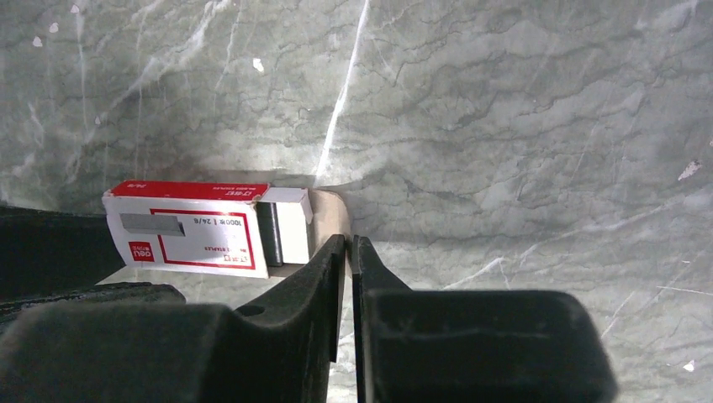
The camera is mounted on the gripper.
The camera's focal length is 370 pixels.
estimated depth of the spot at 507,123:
13.2 centimeters.
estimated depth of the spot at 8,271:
14.1 centimeters.
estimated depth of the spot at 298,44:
13.2 centimeters.
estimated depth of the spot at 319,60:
13.3 centimeters.
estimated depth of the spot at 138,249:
16.0 centimeters.
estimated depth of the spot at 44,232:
14.3 centimeters.
